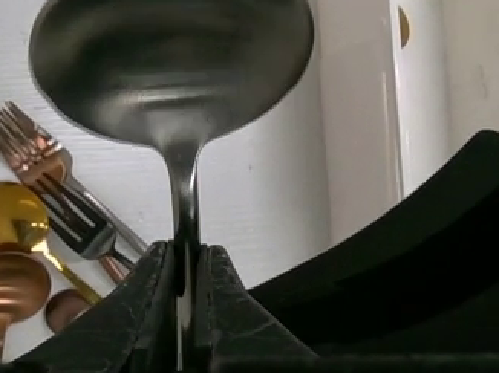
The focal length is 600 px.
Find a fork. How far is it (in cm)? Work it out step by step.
Position in the image: (77, 220)
Endpoints: (65, 242), (97, 210)
Size in pixels = sqrt((97 - 65)^2 + (242 - 210)^2) = 45 px
Real size: about 2.8 cm
Depth = focal length * real size / size in pixels = 600 * 2.8 / 45 = 37.3 cm
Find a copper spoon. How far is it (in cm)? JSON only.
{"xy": [6, 289], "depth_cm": 34.0}
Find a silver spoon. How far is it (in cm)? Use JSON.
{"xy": [169, 45], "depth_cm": 11.6}
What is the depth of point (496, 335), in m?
0.119
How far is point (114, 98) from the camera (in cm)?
12.1
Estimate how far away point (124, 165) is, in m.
0.391
